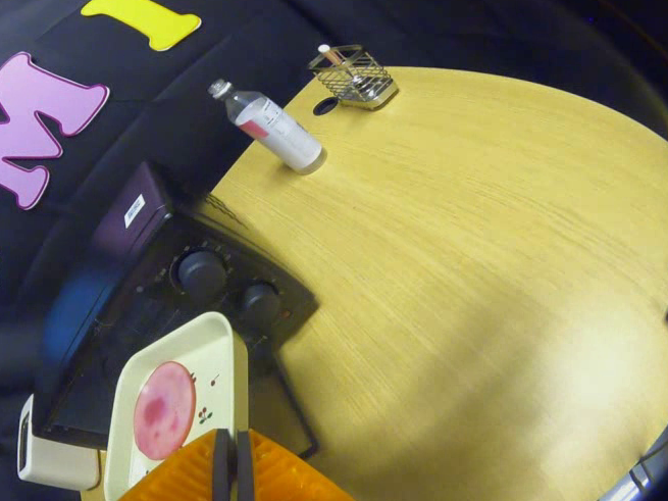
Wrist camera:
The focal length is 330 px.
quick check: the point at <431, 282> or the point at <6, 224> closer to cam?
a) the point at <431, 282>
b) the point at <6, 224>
a)

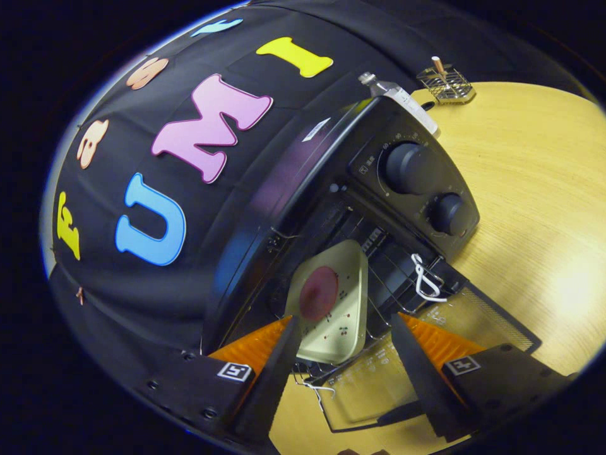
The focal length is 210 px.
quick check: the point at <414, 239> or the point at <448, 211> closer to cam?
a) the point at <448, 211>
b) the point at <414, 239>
a)

